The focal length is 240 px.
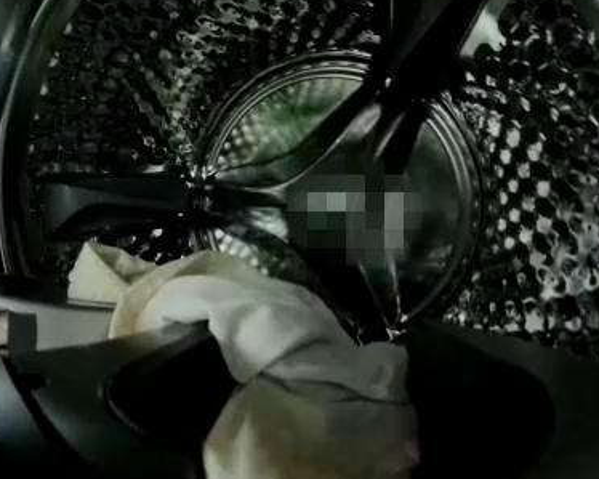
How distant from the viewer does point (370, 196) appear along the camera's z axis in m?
0.349

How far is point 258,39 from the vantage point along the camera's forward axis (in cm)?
28.4

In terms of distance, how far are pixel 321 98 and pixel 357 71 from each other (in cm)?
7.5

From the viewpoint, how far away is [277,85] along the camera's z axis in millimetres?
370

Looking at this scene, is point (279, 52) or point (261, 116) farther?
point (261, 116)

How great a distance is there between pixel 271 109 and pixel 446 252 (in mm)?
384

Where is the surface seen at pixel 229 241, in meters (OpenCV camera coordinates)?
(-0.138, 0.005, 0.473)

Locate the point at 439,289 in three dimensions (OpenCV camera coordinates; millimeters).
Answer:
(228, 88, 363)

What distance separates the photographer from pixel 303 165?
0.375 meters

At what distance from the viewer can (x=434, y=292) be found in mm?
367

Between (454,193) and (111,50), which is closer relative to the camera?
(111,50)

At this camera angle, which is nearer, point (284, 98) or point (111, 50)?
point (111, 50)

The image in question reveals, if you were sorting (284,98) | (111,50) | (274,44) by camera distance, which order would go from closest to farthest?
(111,50), (274,44), (284,98)

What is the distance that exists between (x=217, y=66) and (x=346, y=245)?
356mm

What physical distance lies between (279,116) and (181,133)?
17.9 centimetres

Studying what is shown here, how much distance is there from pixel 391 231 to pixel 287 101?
28.1cm

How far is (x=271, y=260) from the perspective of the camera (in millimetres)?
442

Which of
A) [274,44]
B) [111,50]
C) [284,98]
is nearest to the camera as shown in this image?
[111,50]

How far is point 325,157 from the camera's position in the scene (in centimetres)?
35.5

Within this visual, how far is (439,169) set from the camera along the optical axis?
319 mm

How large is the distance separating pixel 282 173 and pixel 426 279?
11.72 inches

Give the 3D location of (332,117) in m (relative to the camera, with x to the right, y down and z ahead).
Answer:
(0.051, -0.193, 0.348)

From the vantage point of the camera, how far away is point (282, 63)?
349 mm
